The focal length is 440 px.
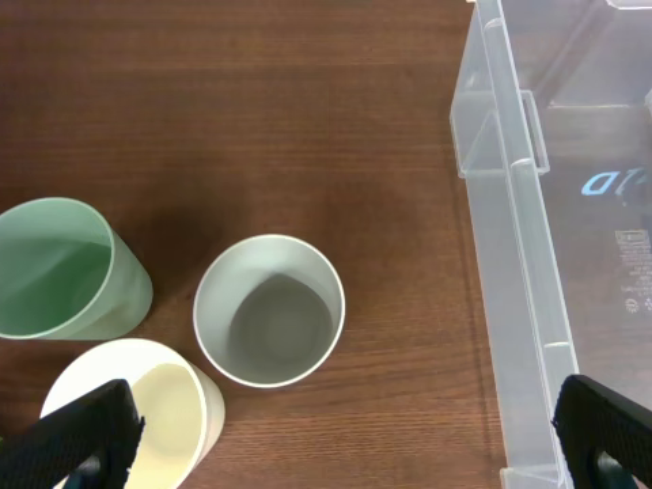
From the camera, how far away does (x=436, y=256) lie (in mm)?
320

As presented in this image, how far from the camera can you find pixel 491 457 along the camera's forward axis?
0.27 m

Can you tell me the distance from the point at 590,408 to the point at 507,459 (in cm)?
22.7

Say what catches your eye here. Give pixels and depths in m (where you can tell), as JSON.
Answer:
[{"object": "green cup", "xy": [45, 269], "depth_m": 0.288}, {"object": "white cup", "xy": [270, 311], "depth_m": 0.306}, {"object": "container", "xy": [595, 273], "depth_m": 0.307}, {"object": "cream cup", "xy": [140, 400]}]

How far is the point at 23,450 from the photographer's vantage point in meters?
0.07

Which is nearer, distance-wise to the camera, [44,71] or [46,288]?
[46,288]

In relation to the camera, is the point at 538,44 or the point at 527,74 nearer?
the point at 538,44

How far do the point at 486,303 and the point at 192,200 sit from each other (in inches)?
9.10

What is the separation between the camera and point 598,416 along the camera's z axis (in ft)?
0.26

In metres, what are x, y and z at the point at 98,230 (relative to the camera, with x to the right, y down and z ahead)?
(-0.137, -0.009, 0.274)

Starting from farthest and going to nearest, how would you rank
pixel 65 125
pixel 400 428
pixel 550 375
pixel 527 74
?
pixel 65 125 → pixel 527 74 → pixel 400 428 → pixel 550 375

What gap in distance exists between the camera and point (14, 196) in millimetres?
351

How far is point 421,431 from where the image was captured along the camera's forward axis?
0.918 ft

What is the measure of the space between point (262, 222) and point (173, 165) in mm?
89

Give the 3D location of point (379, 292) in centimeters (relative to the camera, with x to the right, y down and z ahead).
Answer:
(3.8, 3.4, 31.3)

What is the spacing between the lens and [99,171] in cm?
35.5

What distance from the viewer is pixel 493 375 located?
29.0cm

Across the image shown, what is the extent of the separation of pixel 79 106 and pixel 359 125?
0.769 feet
